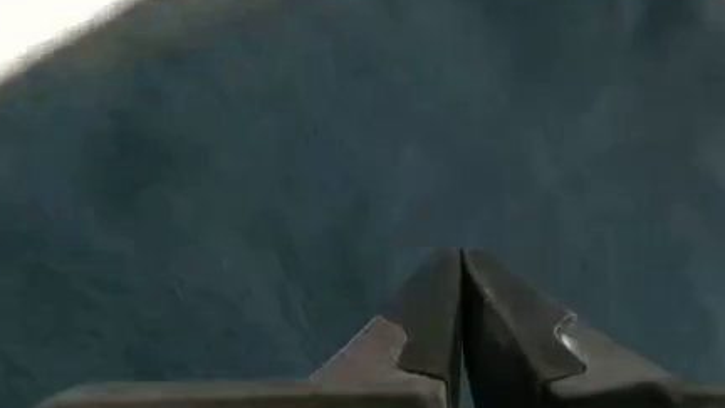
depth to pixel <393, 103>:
0.223 m.
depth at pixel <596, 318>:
0.220 m.
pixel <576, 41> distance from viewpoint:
0.260 m.
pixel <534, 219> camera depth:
0.227 m.
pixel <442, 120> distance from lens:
0.227 m.
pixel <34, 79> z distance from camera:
0.191 m.
